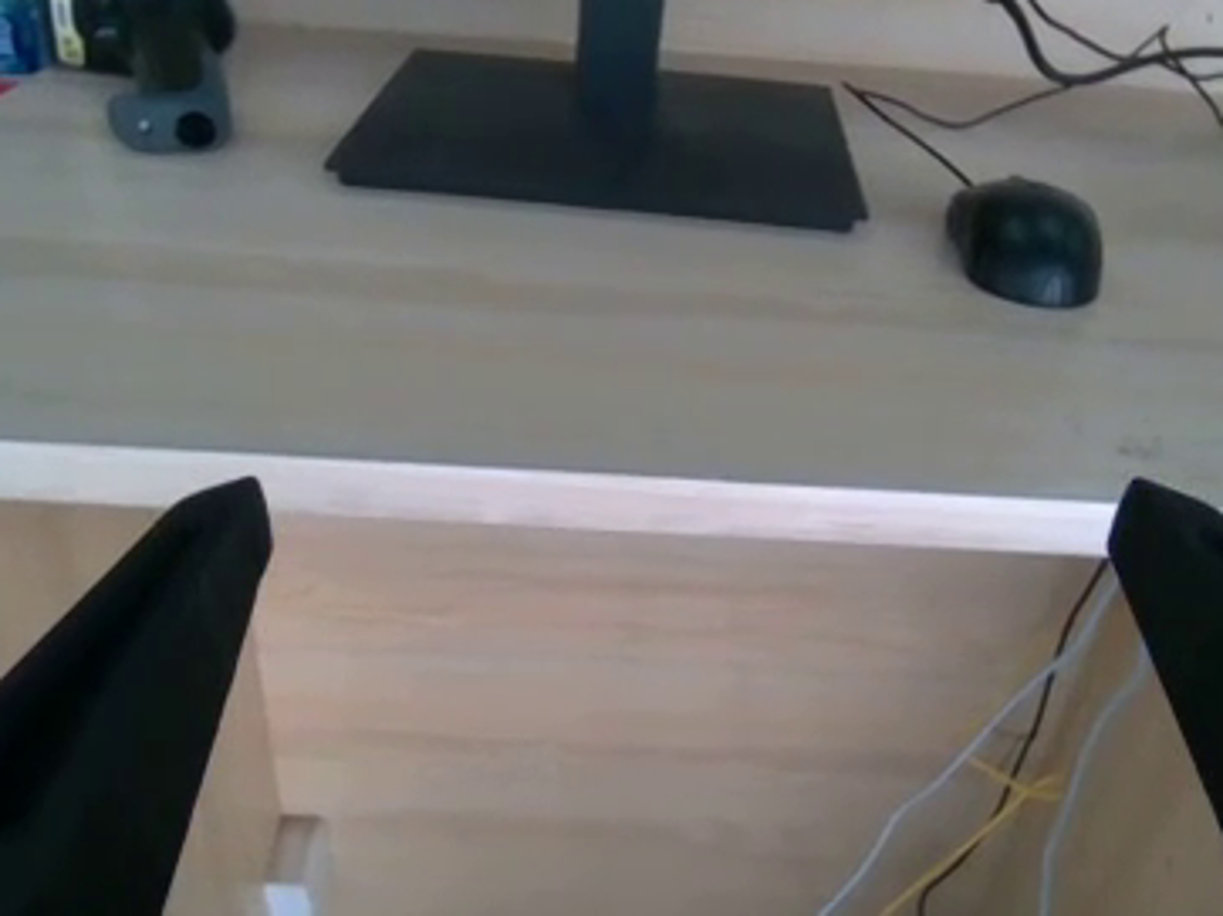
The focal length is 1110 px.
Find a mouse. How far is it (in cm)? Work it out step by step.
Location: (1018, 221)
Edges: (954, 245), (1099, 245)
Size in pixels = 1099 - 954 = 145 px
True size: about 5.3 cm
Distance from the camera = focal length * true size / size in pixels = 1110 * 5.3 / 145 = 40.6 cm
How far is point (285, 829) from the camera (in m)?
1.056
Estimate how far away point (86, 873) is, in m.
0.084
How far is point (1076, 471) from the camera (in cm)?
30.1
